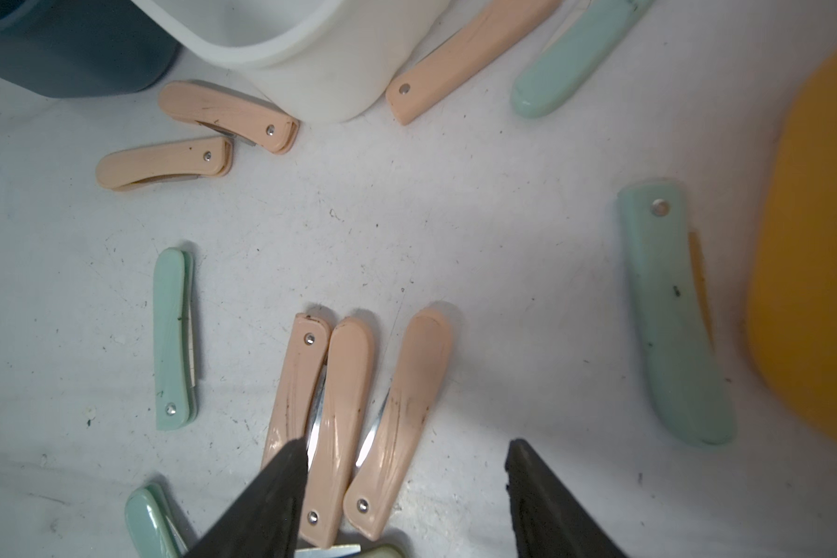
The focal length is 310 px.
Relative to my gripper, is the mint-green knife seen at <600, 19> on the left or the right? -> To line up with the mint-green knife seen at <600, 19>, the gripper must shift right.
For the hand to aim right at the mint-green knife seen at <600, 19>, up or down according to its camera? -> To be aimed dead at the mint-green knife seen at <600, 19>, I should move in my camera view up.
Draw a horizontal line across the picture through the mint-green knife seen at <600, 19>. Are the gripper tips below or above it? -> In the picture, the gripper tips are below the mint-green knife seen at <600, 19>.
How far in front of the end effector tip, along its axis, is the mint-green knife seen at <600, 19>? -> To be level with the mint-green knife seen at <600, 19>, the gripper must still advance 112 millimeters.
